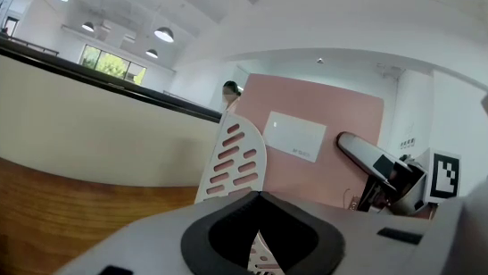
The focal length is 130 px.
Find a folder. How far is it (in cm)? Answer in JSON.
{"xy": [316, 156], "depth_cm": 16.4}
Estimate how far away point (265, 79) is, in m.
0.22
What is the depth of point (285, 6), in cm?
189.4
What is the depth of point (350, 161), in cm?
15.0
